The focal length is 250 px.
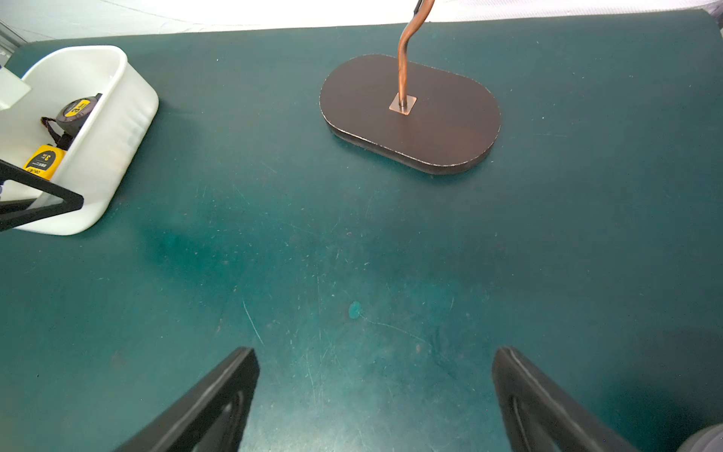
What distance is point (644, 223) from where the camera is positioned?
242 millimetres

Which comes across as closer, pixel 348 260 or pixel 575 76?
pixel 348 260

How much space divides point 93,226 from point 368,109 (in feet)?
1.265

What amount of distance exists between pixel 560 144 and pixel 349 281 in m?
0.271

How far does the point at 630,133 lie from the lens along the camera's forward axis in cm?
27.7

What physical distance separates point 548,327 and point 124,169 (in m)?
0.527

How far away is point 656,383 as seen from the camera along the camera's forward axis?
19.9 centimetres

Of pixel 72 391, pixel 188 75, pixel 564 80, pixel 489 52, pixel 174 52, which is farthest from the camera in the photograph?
pixel 174 52

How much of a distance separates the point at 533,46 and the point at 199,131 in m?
0.477

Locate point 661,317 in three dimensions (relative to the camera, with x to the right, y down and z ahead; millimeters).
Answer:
(247, 77, 214)

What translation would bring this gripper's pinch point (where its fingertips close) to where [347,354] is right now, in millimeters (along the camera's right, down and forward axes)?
(-20, 66, 141)

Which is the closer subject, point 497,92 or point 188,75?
point 497,92

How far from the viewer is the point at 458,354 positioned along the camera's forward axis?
0.224 meters

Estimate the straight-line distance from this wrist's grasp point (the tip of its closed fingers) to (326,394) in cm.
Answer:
16.6

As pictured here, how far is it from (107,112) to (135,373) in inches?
11.33

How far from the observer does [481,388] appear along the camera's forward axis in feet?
0.698

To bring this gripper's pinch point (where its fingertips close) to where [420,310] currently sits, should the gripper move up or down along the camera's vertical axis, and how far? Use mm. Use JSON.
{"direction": "down", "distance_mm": 29}

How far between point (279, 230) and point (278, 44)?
0.310m

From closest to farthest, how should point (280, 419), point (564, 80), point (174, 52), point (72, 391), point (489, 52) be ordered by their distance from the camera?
point (280, 419)
point (72, 391)
point (564, 80)
point (489, 52)
point (174, 52)

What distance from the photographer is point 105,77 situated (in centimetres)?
37.7

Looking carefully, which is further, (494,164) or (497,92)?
(497,92)

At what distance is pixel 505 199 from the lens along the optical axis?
0.269 meters

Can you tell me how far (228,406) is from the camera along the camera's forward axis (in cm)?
8.2

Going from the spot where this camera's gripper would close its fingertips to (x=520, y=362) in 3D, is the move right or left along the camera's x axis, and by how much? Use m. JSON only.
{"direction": "right", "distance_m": 0.051}

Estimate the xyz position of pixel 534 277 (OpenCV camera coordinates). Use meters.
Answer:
(0.156, 0.050, 0.238)

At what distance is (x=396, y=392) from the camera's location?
0.722ft

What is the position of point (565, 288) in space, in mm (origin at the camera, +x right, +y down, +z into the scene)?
(180, 58, 232)
